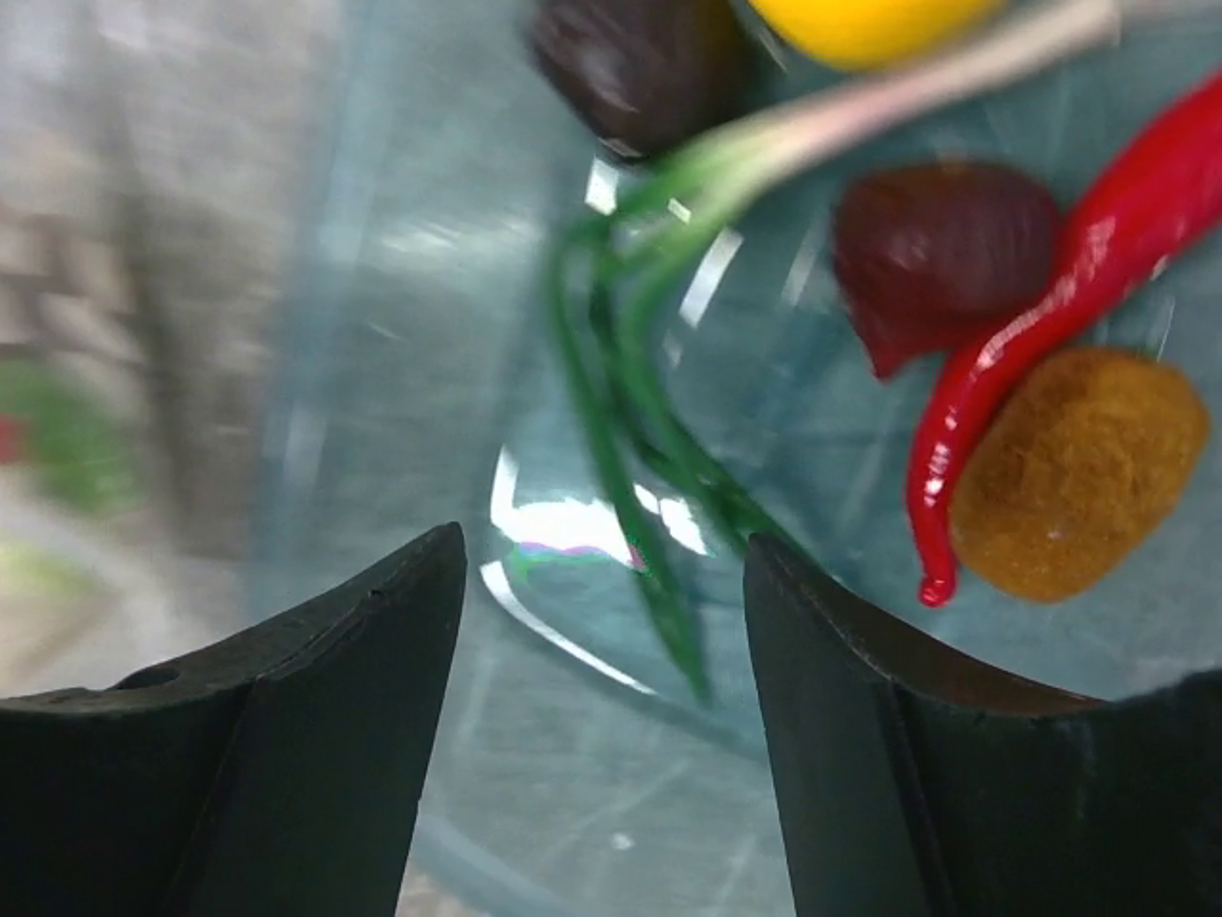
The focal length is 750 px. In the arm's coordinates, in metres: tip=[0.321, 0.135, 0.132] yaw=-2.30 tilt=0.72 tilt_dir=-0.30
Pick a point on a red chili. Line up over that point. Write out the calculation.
Red chili: pixel (1085, 274)
Spot straight below the gripper: (728, 434)
Offset right in the picture ≈ 0.094 m
Offset up in the picture ≈ 0.053 m
Picture right, in the arm's axes = (cos(yaw), sin(yaw)) = (cos(-2.30), sin(-2.30)) = (-0.666, -0.746)
Picture up, in the arm's axes = (-sin(yaw), cos(yaw)) = (0.746, -0.666)
Move = offset right × picture right + offset up × picture up = 0.094 × (-0.666, -0.746) + 0.053 × (0.746, -0.666) = (-0.023, -0.105) m
New position = tip + move = (0.321, 0.135) + (-0.023, -0.105) = (0.298, 0.030) m
Distance to move = √((-0.023)² + (-0.105)²) = 0.107 m
Already lined up (within 0.02 m)? 0.107 ≥ 0.02, so no
